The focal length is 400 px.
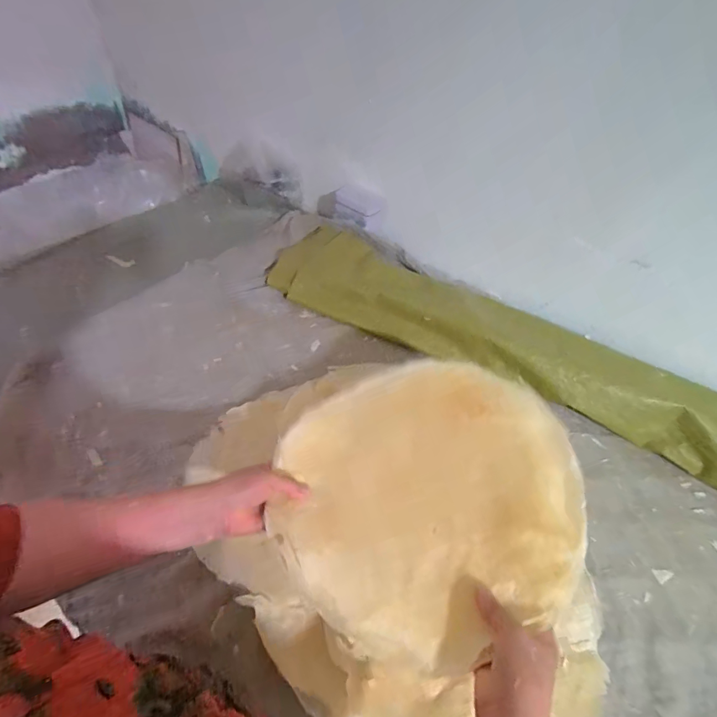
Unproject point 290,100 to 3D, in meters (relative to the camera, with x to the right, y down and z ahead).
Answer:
(-0.172, -0.655, 1.019)

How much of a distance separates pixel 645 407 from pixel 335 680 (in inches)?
25.86

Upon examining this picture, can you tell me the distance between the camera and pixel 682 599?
1.937 ft

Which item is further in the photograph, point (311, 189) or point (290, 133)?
point (311, 189)

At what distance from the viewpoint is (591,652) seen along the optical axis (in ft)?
1.70

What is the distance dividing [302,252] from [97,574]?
0.79m

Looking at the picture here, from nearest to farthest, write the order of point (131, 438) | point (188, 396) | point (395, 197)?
point (131, 438) < point (188, 396) < point (395, 197)

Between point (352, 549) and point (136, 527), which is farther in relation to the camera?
point (352, 549)

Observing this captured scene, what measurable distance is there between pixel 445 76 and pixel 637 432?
2.756 feet

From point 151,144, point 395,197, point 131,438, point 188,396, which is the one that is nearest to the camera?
point 131,438

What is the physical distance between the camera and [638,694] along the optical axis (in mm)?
505

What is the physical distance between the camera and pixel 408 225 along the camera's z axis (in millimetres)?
1316

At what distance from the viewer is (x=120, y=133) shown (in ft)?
4.90

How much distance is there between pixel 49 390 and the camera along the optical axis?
2.682ft

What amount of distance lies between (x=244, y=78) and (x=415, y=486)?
1085mm

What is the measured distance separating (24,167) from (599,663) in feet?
6.35

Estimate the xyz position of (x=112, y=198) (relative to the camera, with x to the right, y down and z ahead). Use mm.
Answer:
(-836, -541, 1359)

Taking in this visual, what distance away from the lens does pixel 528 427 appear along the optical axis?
50.0 cm

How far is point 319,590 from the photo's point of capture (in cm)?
40.7

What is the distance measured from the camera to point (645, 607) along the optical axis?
57.7 cm

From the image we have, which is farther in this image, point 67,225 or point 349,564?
point 67,225

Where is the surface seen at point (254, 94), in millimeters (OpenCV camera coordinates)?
(-274, -697, 1060)

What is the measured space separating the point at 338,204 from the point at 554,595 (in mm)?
965
